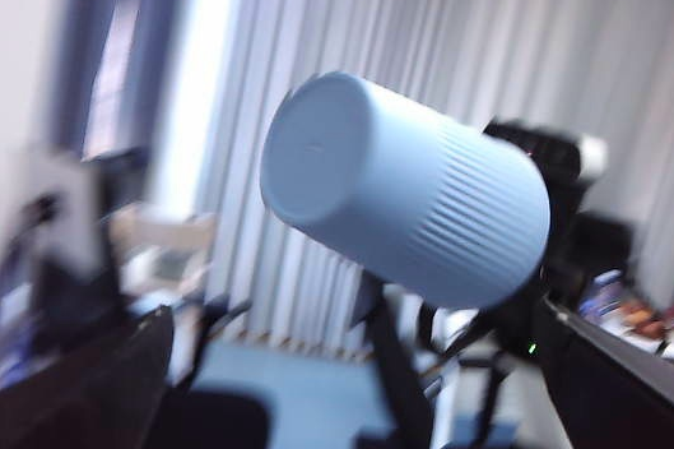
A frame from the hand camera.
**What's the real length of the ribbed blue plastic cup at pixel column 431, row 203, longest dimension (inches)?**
It's about 5.2 inches long.

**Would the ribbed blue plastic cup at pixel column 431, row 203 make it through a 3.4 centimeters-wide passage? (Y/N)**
N

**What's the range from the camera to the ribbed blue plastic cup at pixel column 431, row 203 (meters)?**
About 0.233 meters from the camera.

